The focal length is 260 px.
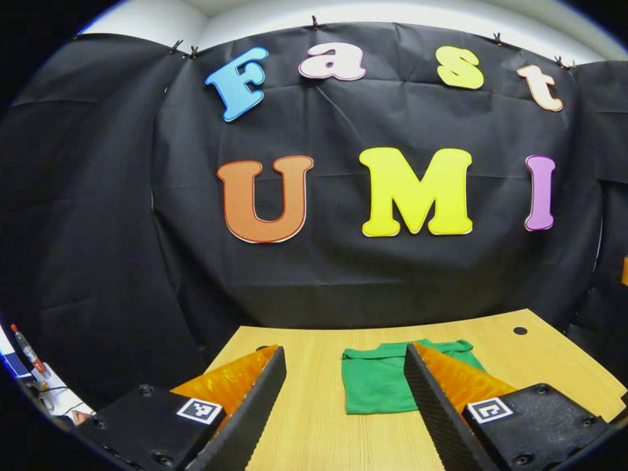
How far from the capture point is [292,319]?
0.77 m

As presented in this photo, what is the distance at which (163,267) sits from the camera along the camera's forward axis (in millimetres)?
768

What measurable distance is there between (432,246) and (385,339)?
373 millimetres

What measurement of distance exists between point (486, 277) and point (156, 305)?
1129 mm

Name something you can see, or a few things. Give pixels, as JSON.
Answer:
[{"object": "single bare wooden table", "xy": [337, 447]}]

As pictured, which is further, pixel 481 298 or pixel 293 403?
pixel 481 298

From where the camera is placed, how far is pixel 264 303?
77.5cm

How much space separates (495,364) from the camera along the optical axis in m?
0.48

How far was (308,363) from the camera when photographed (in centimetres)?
64.5

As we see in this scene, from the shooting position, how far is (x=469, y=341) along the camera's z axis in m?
0.62

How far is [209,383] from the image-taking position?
0.292 feet

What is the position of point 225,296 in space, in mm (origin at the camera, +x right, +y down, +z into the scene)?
(-307, 231, 795)

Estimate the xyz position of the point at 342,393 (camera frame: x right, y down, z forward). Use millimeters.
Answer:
(55, 443, 505)

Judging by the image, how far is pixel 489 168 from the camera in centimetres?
64.3

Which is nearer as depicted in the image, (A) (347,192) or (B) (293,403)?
(B) (293,403)

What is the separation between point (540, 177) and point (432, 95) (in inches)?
19.62

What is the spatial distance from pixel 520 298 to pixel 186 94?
60.43 inches

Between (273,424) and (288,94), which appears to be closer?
(273,424)
